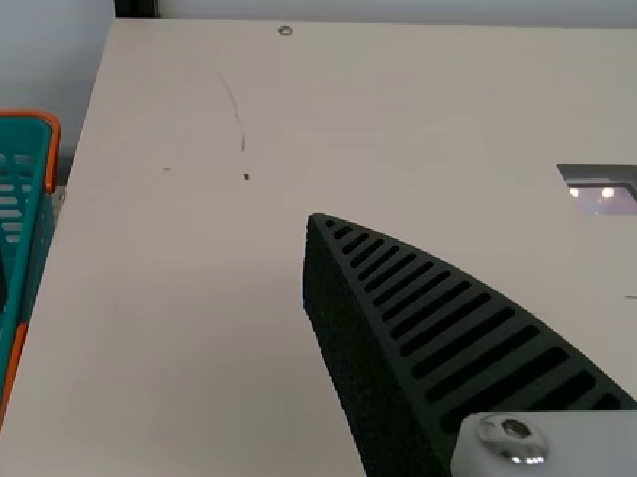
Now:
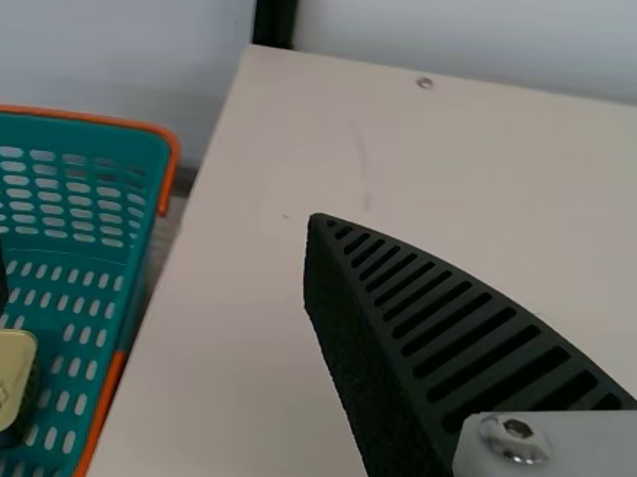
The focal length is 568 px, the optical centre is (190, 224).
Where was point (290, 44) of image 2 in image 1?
[155, 12]
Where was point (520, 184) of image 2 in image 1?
[381, 107]
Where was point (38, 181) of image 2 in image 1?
out of view
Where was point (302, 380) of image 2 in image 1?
[198, 315]
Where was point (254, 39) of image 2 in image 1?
[118, 13]
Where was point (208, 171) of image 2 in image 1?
[86, 141]
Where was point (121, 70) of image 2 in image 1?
out of view
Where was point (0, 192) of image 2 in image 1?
out of view
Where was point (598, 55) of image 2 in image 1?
out of view
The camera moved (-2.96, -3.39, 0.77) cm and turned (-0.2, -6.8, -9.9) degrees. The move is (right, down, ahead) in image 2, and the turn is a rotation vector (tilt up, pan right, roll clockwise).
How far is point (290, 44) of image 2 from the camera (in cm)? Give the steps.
In image 1: (155, 12)
Lens distortion: small
With the camera's turn undone = (155, 12) rotated by (0.2, 6.8, 9.9) degrees = (260, 12)
Disparity in y = 12 − 44 = -32 px
Pixels from centre = 12 − 224 = -212 px
Depth = (focal length × move down − pixels from centre × move ahead) / disparity = (568 × (-3.39) − (-212) × 0.77) / (-32) = (-1925.52 − (-163.24)) / (-32) = -1762.28 / (-32) = 55.1 cm
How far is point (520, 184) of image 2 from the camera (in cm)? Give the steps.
In image 1: (381, 107)
Lens distortion: small
With the camera's turn undone = (381, 107) rotated by (0.2, 6.8, 9.9) degrees = (478, 141)
Disparity in y = 141 − 184 = -43 px
Pixels from centre = 141 − 224 = -83 px
Depth = (focal length × move down − pixels from centre × move ahead) / disparity = (568 × (-3.39) − (-83) × 0.77) / (-43) = (-1925.52 − (-63.91)) / (-43) = -1861.61 / (-43) = 43.3 cm
